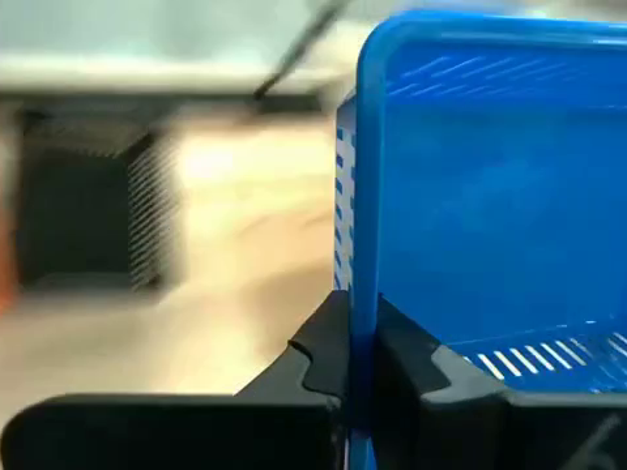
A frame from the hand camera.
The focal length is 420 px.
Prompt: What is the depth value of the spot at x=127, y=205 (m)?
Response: The depth is 0.372 m.

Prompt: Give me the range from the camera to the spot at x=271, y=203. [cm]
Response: Close to 45.3 cm.

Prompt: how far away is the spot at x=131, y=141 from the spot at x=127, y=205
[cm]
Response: Roughly 6.2 cm.

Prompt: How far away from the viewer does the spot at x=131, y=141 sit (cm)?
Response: Its depth is about 38.8 cm.

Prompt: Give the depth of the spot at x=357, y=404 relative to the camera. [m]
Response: Somewhere near 0.085 m.

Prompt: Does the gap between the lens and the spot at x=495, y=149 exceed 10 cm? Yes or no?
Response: yes

